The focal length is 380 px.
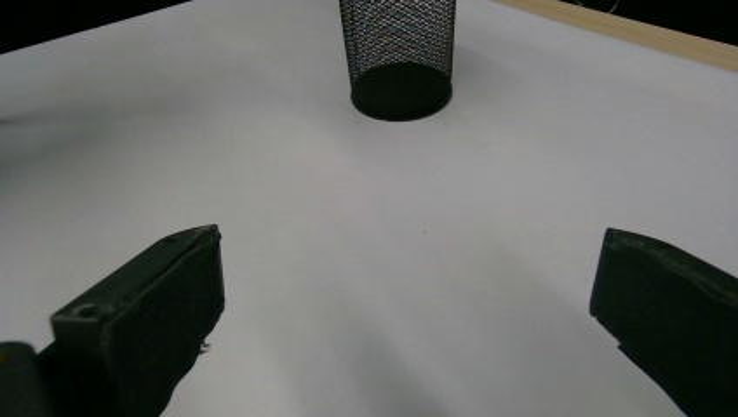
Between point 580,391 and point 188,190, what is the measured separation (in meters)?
0.252

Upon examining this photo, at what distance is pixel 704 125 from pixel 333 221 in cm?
25.0

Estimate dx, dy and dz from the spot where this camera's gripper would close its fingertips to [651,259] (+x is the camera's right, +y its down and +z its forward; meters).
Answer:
(0.042, 0.003, -0.045)

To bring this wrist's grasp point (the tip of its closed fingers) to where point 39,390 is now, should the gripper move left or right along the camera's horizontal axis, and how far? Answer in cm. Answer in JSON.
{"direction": "left", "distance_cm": 5.0}

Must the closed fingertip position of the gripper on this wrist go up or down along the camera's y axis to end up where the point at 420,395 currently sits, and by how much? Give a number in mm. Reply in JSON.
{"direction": "down", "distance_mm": 71}

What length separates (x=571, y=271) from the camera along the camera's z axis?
0.609ft

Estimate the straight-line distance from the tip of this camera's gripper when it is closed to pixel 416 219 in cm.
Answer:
11.0

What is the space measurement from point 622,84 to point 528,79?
0.068 m

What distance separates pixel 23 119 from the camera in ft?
1.157

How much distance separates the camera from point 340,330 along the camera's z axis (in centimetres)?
18.0

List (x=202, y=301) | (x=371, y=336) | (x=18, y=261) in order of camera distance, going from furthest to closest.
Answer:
(x=18, y=261) → (x=371, y=336) → (x=202, y=301)

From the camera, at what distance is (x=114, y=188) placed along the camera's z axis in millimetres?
272

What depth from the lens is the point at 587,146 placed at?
0.245 metres

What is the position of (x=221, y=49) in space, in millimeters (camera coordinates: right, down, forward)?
(-161, -175, 415)

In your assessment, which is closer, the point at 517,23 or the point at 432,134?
the point at 432,134

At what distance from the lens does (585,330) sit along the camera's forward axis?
166 mm

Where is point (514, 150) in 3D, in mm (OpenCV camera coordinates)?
(97, -39, 250)

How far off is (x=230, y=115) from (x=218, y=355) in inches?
8.29

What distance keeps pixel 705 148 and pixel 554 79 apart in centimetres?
11.4

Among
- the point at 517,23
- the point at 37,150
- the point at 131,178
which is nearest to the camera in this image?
the point at 131,178

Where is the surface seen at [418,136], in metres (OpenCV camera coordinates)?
(0.036, -0.052, 0.273)

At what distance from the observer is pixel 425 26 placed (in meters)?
0.245

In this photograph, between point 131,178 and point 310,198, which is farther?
point 131,178

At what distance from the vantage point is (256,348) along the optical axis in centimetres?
17.9

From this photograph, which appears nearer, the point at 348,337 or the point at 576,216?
the point at 348,337

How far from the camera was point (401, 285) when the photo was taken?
19.2cm

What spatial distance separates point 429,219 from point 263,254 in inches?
3.82
